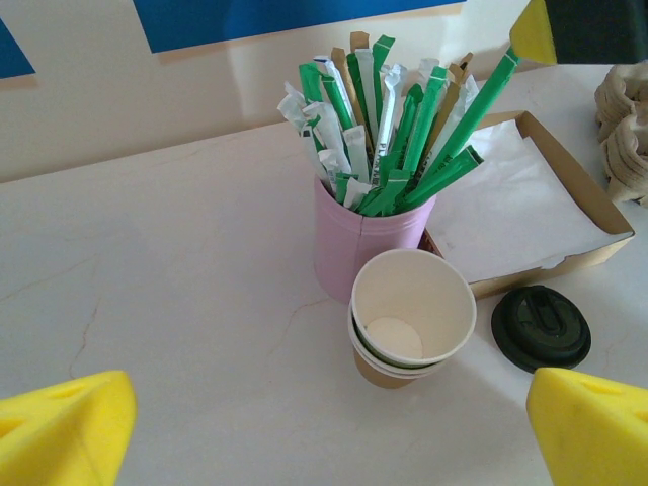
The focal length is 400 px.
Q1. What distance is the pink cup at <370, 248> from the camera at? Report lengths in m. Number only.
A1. 0.328

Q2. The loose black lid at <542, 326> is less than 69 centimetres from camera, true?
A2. Yes.

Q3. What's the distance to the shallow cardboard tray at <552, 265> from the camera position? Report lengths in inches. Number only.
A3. 15.6

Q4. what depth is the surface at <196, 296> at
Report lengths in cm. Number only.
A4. 42.7

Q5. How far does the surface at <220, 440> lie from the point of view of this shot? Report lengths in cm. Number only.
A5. 34.9

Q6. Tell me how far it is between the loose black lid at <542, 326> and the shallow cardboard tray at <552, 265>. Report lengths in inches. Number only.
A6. 2.5

